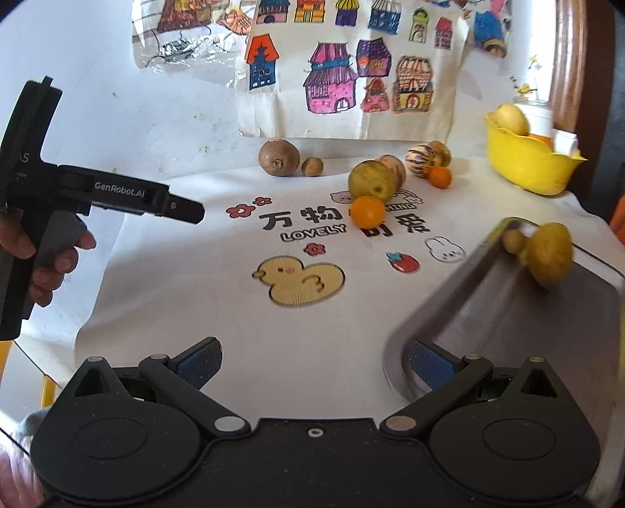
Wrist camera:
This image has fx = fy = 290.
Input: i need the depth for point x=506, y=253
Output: 10.3 inches
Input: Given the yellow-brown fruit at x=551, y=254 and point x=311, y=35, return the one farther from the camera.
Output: point x=311, y=35
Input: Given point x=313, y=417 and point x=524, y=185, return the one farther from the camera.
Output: point x=524, y=185
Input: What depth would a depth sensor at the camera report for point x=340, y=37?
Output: 12.3 inches
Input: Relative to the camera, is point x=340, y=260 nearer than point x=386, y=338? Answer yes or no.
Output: no
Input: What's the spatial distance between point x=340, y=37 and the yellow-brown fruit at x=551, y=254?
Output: 14.7 inches
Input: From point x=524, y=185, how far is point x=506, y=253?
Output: 9.3 inches
